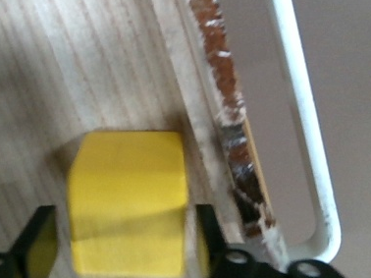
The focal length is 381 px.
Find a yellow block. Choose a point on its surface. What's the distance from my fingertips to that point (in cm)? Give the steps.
Where the fingertips would meet: pixel (125, 222), depth: about 16.4 cm
Yellow block: pixel (129, 201), depth: about 14.8 cm
Ahead = object depth - fingertip depth = 14.8 - 16.4 = -1.6 cm
Right of the fingertips: about 0.2 cm
Down from the fingertips: about -1.4 cm
Distance = sqrt(ahead^2 + right^2 + down^2) = sqrt((-1.6)^2 + 0.2^2 + (-1.4)^2) = 2.1 cm
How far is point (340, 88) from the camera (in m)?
0.31
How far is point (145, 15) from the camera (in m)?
0.18
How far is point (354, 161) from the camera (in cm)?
32.9
